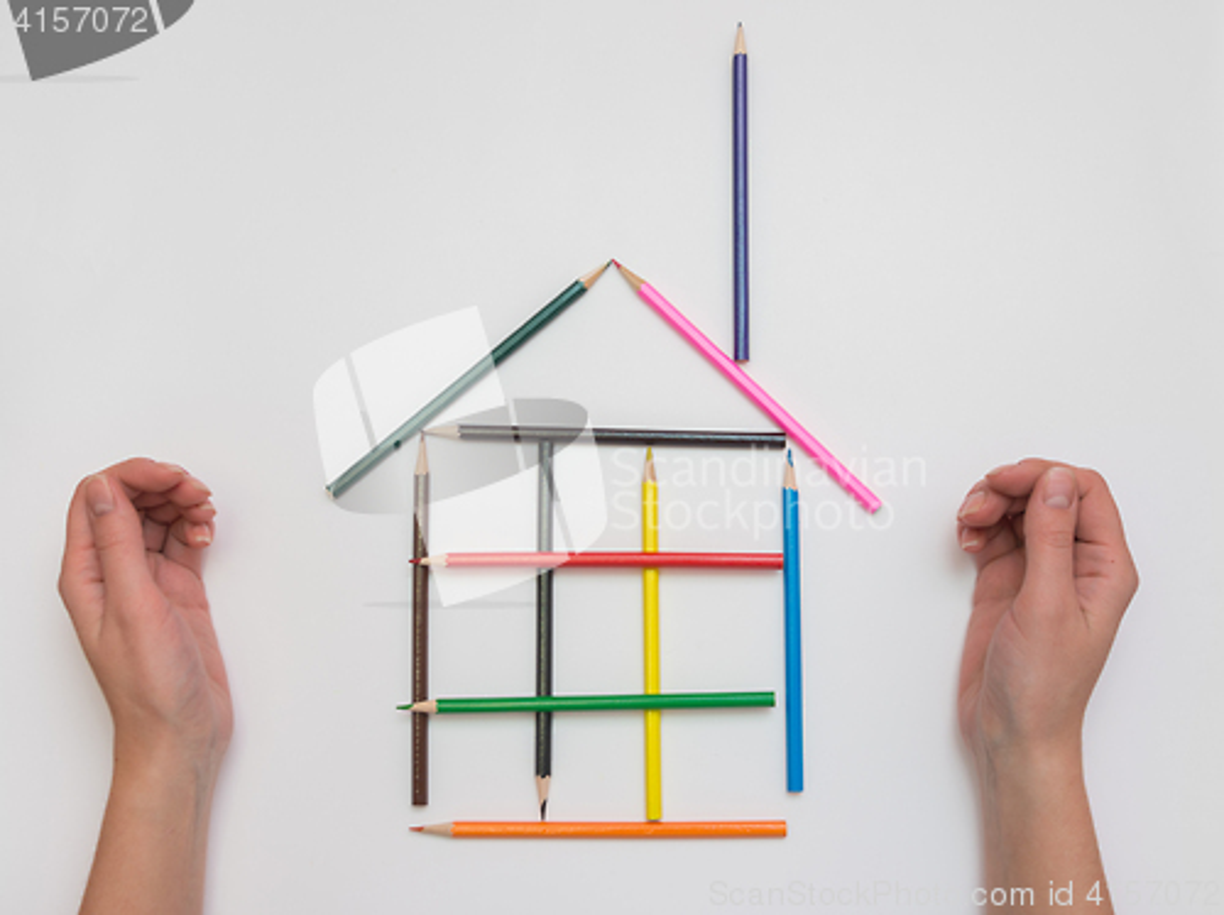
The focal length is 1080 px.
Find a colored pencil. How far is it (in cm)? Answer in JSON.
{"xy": [605, 830], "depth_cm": 49.9}
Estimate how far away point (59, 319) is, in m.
0.531
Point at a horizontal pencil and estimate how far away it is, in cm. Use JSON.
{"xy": [603, 703], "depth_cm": 49.7}
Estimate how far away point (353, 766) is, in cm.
50.5
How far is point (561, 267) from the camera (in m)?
0.531
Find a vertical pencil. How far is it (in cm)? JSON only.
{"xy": [547, 632], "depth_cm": 50.3}
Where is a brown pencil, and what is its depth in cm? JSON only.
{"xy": [422, 627], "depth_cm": 50.4}
